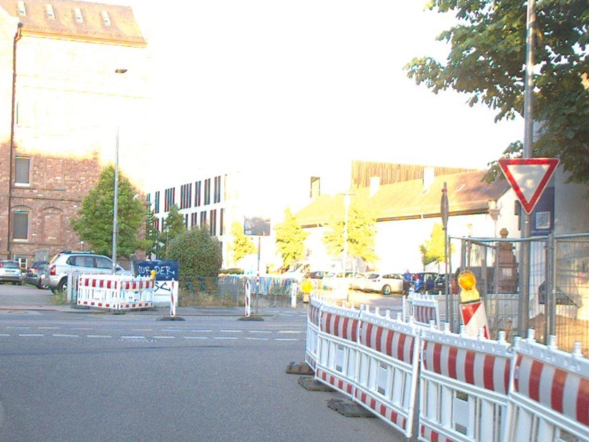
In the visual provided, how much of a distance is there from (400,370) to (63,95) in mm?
65272

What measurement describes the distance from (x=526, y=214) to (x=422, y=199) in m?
63.1

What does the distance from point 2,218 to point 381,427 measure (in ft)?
205

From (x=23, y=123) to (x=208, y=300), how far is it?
126 feet

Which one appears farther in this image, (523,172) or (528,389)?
(523,172)

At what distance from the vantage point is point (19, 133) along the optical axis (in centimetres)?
7063

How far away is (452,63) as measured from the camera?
1436cm

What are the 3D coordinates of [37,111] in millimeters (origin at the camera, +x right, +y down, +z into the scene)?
(-18772, -7618, 71010)

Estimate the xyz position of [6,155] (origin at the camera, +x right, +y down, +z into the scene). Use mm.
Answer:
(-20581, -4503, 69373)

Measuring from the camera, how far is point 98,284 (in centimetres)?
3292

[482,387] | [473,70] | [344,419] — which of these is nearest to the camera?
[482,387]

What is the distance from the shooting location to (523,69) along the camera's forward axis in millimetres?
15483

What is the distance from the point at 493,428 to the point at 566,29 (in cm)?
954

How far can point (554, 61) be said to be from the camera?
49.5ft

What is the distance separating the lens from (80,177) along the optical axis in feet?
236

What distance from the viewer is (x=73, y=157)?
71937mm

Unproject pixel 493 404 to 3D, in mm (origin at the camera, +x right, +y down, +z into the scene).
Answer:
(1489, 1319, 7541)

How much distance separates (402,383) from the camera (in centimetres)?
978

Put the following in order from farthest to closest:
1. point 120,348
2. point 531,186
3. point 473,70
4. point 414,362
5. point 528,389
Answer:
point 120,348 > point 473,70 > point 531,186 > point 414,362 > point 528,389

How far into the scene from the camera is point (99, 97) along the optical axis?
72.8 metres

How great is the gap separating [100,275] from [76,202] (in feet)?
112

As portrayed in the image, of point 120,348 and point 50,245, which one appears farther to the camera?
point 50,245

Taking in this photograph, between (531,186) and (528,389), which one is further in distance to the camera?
(531,186)
